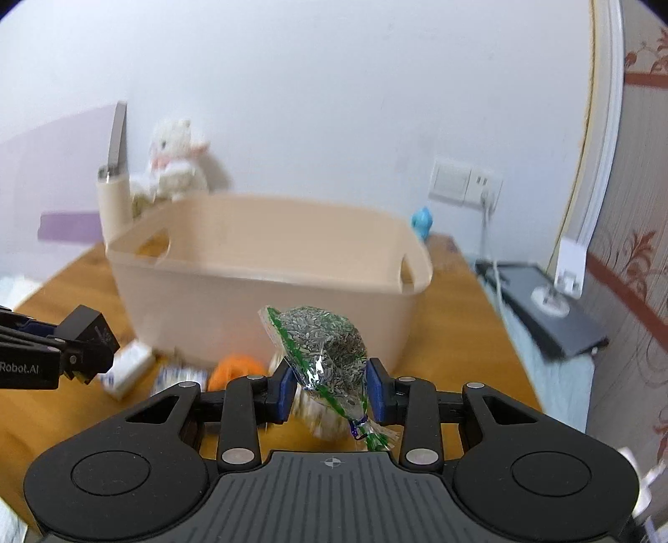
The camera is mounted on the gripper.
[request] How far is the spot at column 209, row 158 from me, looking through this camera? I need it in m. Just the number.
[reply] 0.65
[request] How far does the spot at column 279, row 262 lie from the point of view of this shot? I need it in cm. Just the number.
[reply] 42
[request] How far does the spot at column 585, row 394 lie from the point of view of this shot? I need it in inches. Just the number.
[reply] 18
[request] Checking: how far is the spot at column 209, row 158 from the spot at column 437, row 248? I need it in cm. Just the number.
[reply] 56
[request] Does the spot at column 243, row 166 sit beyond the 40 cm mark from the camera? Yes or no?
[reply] yes
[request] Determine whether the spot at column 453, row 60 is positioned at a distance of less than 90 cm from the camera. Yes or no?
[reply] yes
